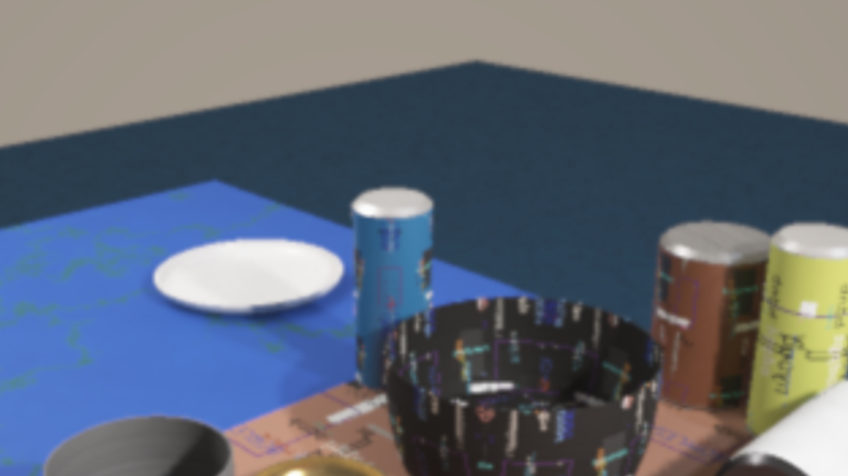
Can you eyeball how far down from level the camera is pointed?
19 deg.
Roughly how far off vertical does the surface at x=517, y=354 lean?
8 deg.
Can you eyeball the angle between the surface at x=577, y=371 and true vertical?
9 deg.
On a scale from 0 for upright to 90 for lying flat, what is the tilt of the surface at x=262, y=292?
84 deg.
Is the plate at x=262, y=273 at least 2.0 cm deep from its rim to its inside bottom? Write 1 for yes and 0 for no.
0
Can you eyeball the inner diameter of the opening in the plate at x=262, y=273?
15.9 cm.
